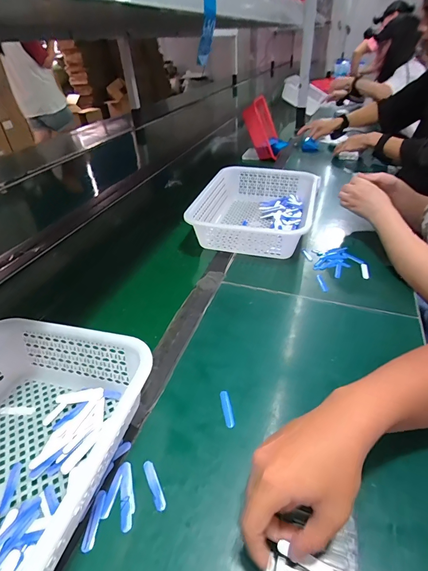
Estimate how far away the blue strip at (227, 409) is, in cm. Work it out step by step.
Endpoints: (222, 390), (231, 428)
True size ≈ 5.0 cm
Apparent size = √((231 − 222)² + (428 − 390)²) = 39 px
Focal length ≈ 320 px
Depth = focal length × true size / apparent size = 320 × 5.0 / 39 = 41.0 cm
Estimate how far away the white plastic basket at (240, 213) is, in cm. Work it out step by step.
Endpoints: (183, 215), (313, 214)
True size ≈ 32.8 cm
Apparent size = √((313 − 183)² + (215 − 214)²) = 130 px
Depth = focal length × true size / apparent size = 320 × 32.8 / 130 = 80.7 cm
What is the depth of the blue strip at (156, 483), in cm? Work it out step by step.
Endpoints: (146, 461), (163, 511)
True size ≈ 5.7 cm
Apparent size = √((163 − 146)² + (511 − 461)²) = 53 px
Depth = focal length × true size / apparent size = 320 × 5.7 / 53 = 34.4 cm
